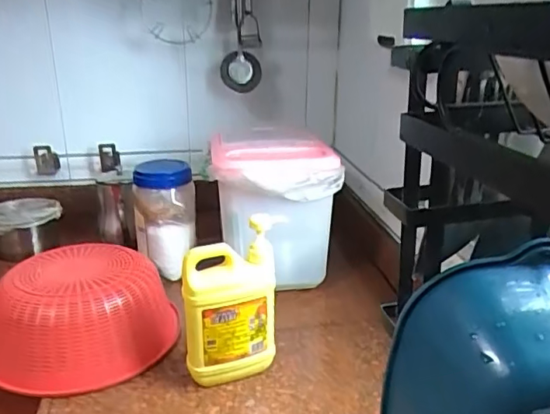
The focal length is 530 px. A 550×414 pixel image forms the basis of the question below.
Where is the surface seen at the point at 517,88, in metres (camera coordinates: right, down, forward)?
(0.121, -0.059, 0.262)

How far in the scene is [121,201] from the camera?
1015mm

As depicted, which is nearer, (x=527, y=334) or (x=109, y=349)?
(x=527, y=334)

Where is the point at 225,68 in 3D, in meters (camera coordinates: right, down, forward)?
(-0.110, -0.308, 1.168)

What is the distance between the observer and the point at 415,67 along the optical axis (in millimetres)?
294

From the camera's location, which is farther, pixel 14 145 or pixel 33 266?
pixel 14 145

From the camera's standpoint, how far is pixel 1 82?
42.83 inches

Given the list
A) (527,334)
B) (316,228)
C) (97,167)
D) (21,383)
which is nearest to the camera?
(527,334)

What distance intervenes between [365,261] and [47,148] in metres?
0.735

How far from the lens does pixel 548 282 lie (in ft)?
1.068

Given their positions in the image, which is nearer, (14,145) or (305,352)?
(305,352)

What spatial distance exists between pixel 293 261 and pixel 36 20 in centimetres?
67.9

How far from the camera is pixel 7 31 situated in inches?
40.58

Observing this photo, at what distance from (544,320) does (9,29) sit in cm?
107.1

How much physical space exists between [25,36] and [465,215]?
3.246 feet

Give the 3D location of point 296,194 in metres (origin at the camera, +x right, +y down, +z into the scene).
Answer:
(0.035, -0.020, 0.862)

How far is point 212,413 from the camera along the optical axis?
689mm

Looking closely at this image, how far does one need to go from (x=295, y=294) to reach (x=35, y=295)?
0.445 metres

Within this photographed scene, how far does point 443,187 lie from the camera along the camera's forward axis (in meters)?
0.354

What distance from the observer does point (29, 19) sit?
3.312 ft

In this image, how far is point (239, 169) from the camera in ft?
2.749

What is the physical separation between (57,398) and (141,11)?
692mm

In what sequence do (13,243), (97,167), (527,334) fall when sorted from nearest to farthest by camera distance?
(527,334) < (13,243) < (97,167)
